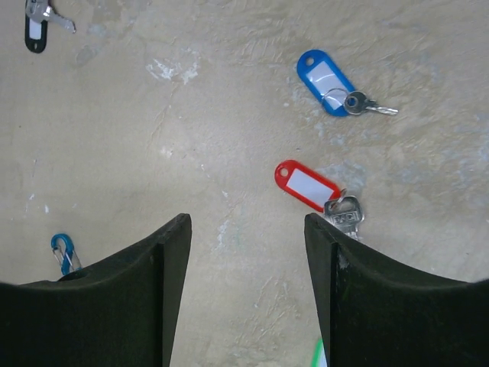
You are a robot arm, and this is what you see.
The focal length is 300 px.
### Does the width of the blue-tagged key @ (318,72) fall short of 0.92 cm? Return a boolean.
false

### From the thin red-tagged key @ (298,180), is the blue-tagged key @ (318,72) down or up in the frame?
up

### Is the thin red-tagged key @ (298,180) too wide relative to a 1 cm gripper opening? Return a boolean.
true

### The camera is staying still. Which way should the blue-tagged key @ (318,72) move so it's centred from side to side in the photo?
left

